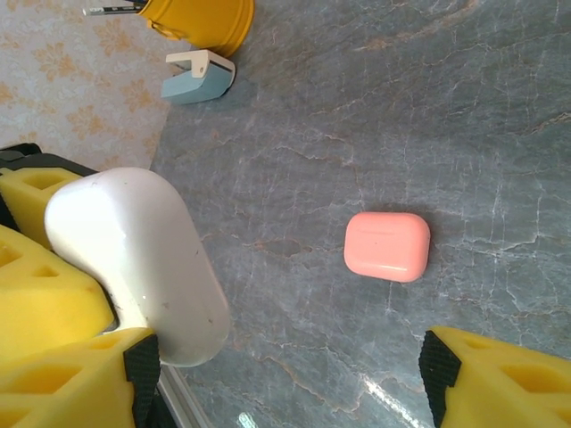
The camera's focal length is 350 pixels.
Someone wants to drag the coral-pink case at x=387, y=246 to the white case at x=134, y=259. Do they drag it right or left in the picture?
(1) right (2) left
(2) left
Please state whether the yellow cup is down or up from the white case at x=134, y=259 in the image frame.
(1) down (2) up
(2) up
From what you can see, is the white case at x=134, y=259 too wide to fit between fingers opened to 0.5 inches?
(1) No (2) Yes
(2) Yes
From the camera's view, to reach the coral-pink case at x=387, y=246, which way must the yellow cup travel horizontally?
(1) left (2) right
(2) right
